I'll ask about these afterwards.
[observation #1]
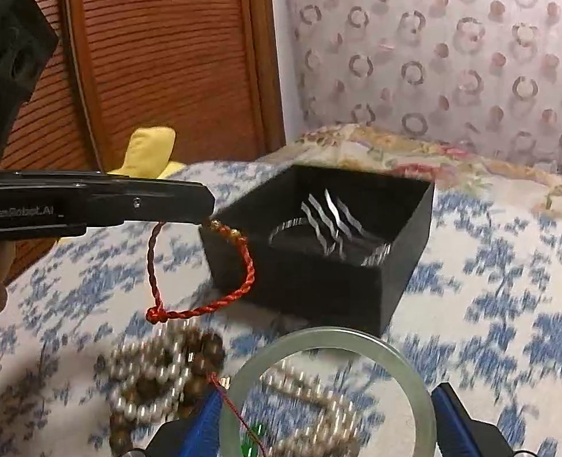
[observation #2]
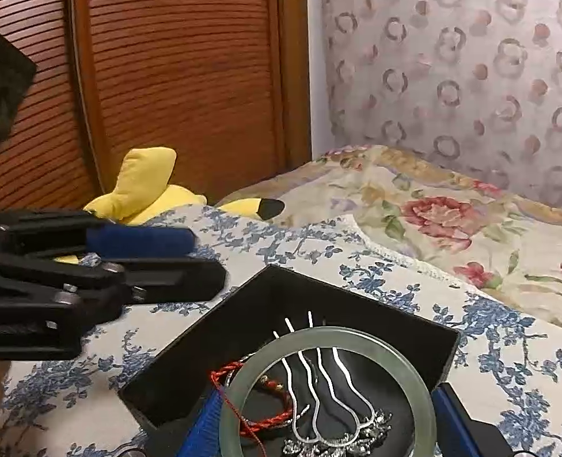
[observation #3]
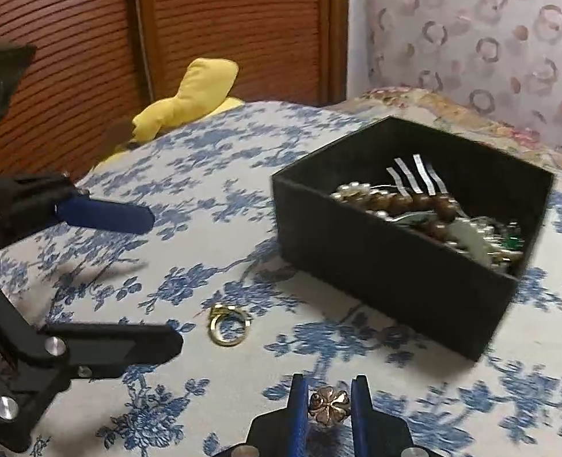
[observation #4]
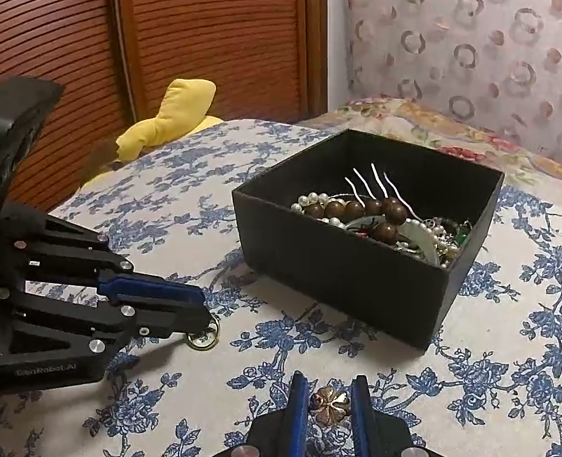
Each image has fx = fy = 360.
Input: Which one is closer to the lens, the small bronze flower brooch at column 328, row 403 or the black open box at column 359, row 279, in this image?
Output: small bronze flower brooch
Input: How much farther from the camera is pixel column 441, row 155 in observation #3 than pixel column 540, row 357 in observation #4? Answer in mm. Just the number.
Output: 86
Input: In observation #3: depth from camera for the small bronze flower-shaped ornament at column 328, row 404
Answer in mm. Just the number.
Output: 115
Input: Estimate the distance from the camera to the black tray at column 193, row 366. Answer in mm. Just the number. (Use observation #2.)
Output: 189
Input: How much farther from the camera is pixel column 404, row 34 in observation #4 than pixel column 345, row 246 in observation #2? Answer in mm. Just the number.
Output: 1479
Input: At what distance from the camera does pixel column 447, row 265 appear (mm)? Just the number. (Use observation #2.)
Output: 761
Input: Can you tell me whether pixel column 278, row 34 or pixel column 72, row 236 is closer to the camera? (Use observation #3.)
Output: pixel column 72, row 236
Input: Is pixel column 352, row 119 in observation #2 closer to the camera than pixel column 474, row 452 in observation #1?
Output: no
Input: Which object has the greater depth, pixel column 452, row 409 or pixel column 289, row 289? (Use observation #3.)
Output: pixel column 289, row 289
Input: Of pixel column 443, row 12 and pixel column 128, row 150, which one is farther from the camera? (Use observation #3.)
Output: pixel column 443, row 12
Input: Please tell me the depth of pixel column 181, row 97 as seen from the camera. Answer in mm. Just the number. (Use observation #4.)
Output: 663
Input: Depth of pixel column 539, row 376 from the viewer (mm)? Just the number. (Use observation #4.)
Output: 137
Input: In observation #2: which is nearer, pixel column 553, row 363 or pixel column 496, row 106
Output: pixel column 553, row 363
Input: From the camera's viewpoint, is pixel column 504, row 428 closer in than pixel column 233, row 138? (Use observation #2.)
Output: yes
